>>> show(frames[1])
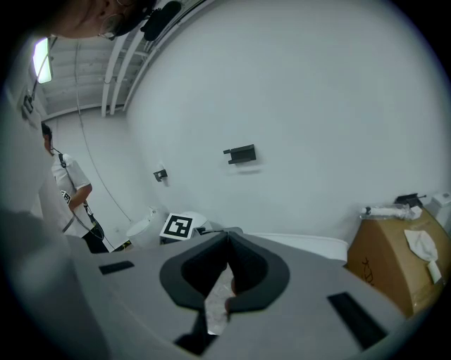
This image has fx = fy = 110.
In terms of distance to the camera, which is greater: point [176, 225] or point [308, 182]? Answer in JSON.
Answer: {"value": "point [308, 182]"}
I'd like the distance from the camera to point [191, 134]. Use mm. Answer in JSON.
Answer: {"value_mm": 808}
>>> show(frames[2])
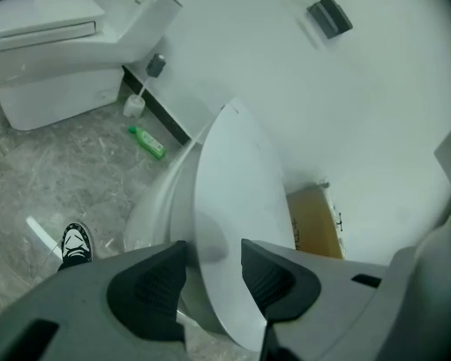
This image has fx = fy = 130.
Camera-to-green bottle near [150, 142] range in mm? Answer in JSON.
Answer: {"value_mm": 621}
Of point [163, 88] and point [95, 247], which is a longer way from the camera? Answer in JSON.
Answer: {"value": "point [163, 88]"}
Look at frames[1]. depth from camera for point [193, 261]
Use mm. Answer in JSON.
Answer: {"value_mm": 61}
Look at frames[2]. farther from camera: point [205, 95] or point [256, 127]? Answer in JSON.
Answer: {"value": "point [205, 95]"}
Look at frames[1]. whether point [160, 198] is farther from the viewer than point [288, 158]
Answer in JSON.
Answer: {"value": true}
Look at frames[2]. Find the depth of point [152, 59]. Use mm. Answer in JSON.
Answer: {"value_mm": 413}
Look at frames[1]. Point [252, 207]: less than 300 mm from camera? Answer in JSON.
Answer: {"value": false}
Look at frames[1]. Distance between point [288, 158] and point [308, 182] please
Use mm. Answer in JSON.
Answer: {"value_mm": 190}
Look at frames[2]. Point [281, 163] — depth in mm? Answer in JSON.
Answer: {"value_mm": 796}
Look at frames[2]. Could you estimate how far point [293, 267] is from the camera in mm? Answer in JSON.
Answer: {"value_mm": 56}
